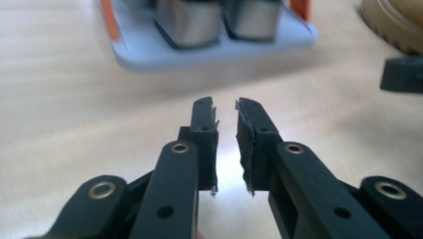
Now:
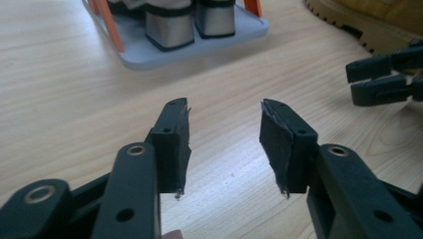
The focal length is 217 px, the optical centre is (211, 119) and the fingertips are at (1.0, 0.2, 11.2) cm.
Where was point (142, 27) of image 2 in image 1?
[151, 9]
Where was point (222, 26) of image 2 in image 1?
[260, 26]
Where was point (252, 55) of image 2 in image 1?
[292, 72]
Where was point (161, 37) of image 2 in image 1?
[174, 28]
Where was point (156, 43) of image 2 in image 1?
[166, 36]
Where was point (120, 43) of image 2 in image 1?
[115, 27]
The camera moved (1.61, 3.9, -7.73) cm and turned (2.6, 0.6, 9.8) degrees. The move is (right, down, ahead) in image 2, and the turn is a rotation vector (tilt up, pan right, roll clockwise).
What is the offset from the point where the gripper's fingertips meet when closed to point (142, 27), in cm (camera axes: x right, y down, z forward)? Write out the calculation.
In image 1: (151, 9)
Lens distortion: small
Corrected for the turn = (151, 9) rotated by (-2.6, -0.6, -9.8) degrees = (133, 32)
Shift in x = 133 − 142 = -9 px, too small to triangulate
Depth ≈ 31.4 cm
Right of the camera ≈ -10.1 cm
Down from the camera ≈ -13.5 cm
From the fingertips = (right, down, depth) − fingertips = (-10.1, -13.5, 31.4) − (1.0, 0.2, 11.2) = (-11.1, -13.7, 20.2) cm
Between the fingers? no
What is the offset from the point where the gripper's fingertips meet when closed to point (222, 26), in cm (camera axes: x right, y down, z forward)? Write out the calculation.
In image 1: (260, 26)
Lens distortion: small
Corrected for the turn = (260, 26) rotated by (-2.6, -0.6, -9.8) degrees = (241, 31)
Shift in x = 241 − 222 = 19 px
Pixels from centre = 241 − 211 = 30 px
Depth = (focal length × move right − pixels from centre × move ahead) ÷ shift = (217 × 1.61 − 30 × (-7.73)) ÷ 19 = (349.37 − (-231.9)) ÷ 19 = 581.27 ÷ 19 = 30.6 cm
Right of the camera = (x − centre x) × depth ÷ focal length = (222 − 211) × 30.6 ÷ 217 = 1.6 cm
Down from the camera = (y − centre y) × depth ÷ focal length = (26 − 119) × 30.6 ÷ 217 = -13.1 cm
From the fingertips = (right, down, depth) − fingertips = (1.6, -13.1, 30.6) − (1.0, 0.2, 11.2) = (0.6, -13.3, 19.4) cm
Between the fingers? no
